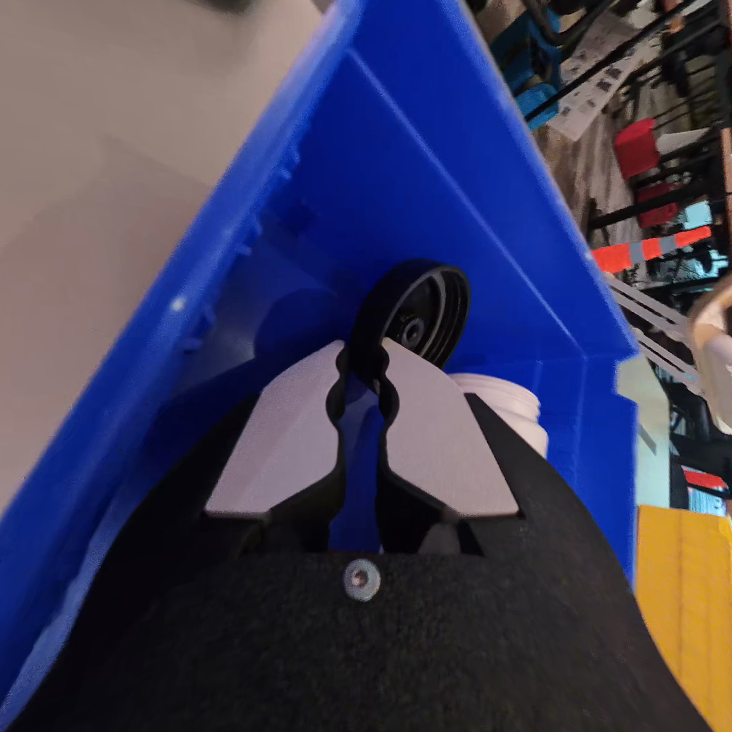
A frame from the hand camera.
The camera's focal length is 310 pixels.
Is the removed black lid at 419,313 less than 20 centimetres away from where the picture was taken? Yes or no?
Yes.

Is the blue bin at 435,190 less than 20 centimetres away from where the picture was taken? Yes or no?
Yes.

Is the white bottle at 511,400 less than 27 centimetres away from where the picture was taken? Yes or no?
Yes.

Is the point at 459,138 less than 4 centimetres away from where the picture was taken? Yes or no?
No.

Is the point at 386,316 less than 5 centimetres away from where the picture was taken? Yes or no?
No.

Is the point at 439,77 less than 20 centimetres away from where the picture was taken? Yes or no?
Yes.

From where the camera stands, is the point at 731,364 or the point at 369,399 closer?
The point at 369,399.

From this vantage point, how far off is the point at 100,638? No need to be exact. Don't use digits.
Five centimetres.

